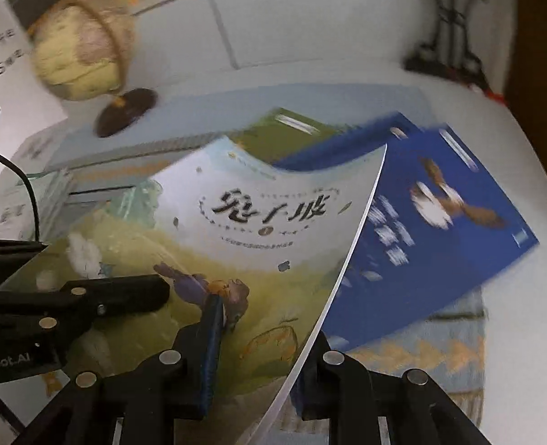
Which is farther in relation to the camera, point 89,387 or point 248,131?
point 248,131

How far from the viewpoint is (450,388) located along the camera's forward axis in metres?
0.140

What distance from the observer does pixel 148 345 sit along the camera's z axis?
4.63 inches

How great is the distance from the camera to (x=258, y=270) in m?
0.147

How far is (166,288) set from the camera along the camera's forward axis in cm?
13.7

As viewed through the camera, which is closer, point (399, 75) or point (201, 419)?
point (201, 419)

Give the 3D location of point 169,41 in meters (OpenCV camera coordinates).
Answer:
(-0.186, -0.344, 0.419)

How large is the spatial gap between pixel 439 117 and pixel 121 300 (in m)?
0.372

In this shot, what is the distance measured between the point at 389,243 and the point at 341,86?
258mm

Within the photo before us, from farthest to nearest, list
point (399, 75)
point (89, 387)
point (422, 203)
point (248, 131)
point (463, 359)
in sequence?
1. point (399, 75)
2. point (248, 131)
3. point (422, 203)
4. point (463, 359)
5. point (89, 387)

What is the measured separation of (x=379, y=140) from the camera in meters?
0.268

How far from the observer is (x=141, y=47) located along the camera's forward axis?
0.427 metres

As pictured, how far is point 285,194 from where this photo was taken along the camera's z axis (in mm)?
189

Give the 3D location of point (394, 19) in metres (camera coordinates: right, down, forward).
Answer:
(0.202, -0.322, 0.327)

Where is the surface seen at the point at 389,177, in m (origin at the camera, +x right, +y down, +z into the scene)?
(0.103, -0.040, 0.232)

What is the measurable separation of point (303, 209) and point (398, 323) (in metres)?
0.102

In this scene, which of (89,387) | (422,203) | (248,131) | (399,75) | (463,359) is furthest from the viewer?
(399,75)

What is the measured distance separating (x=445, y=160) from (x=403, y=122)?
0.233ft

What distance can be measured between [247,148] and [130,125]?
0.264 m

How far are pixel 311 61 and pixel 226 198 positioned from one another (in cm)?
36.1

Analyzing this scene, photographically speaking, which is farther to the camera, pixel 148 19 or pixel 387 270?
pixel 148 19

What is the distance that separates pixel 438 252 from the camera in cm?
18.9

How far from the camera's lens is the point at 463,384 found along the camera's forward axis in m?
0.139
